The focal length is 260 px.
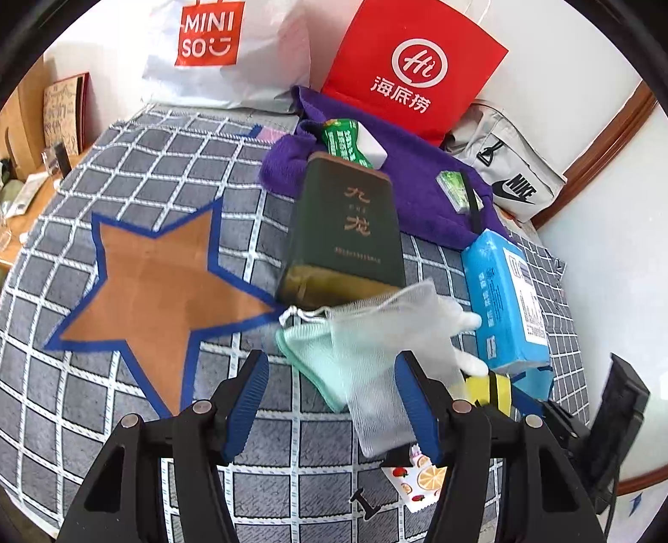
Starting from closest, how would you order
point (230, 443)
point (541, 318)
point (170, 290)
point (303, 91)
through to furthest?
point (230, 443), point (170, 290), point (541, 318), point (303, 91)

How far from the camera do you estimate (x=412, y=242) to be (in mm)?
287

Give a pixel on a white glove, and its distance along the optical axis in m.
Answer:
(469, 363), 0.182 m

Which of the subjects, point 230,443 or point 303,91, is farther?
point 303,91

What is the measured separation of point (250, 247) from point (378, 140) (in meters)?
0.291

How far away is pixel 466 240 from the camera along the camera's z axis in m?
0.292

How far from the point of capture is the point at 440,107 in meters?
0.342

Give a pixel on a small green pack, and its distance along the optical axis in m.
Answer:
(452, 190), 0.363 m

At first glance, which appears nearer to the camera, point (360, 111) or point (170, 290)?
point (170, 290)

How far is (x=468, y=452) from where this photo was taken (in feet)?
0.166

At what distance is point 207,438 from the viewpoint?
0.194ft

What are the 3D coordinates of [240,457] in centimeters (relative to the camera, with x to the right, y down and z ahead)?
(-5.9, 11.4, 12.5)

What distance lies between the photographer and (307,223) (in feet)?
0.530

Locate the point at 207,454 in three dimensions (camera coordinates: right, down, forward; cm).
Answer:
(-3.4, 4.9, 5.2)

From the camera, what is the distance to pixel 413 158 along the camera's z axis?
0.396 m

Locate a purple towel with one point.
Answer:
(421, 188)

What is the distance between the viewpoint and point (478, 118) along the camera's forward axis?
1.215 ft

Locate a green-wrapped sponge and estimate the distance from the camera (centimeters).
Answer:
[353,139], 28.5 centimeters

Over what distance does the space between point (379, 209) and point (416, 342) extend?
10.1 cm

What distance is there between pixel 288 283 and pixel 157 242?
0.382ft

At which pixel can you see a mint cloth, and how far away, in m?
(315, 355), 0.167 m

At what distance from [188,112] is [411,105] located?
0.331 m

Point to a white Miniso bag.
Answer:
[212, 47]
